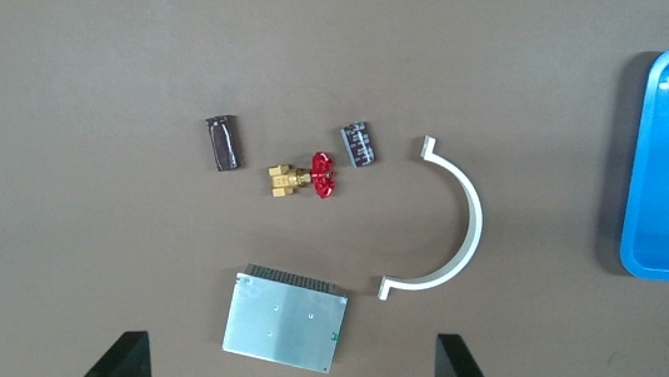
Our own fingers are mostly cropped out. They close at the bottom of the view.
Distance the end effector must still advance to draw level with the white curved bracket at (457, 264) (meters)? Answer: Approx. 0.394 m
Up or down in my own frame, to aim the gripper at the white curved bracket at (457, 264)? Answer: Down
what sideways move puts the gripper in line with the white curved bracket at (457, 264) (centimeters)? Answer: Right: 16.5 cm
